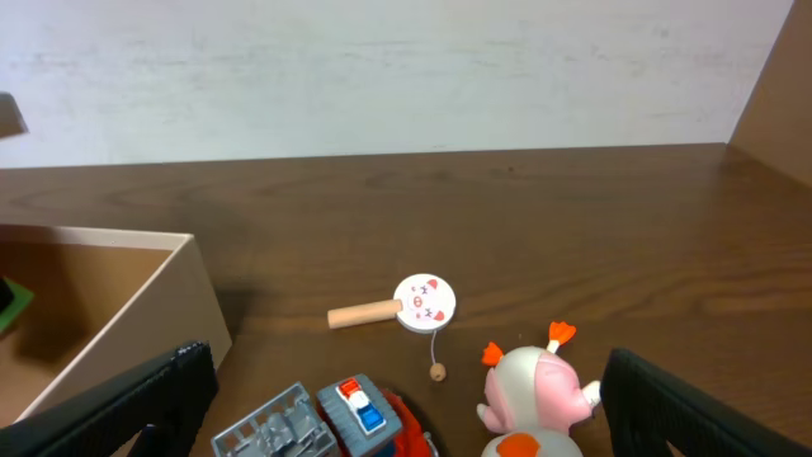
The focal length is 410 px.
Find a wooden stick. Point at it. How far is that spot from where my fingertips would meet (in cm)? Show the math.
Where the fingertips would meet: at (401, 378), depth ≈ 9.5 cm
Wooden stick: at (376, 311), depth ≈ 32.5 cm
Ahead = object depth - fingertip depth = 32.5 - 9.5 = 23.0 cm
Right of the fingertips ≈ -2.0 cm
Down from the fingertips ≈ 3.2 cm
Total distance = √(ahead² + right² + down²) = √(23.0² + (-2.0)² + 3.2²) = 23.3 cm
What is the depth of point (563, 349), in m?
0.307
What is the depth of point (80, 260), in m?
0.275
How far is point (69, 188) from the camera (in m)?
0.541
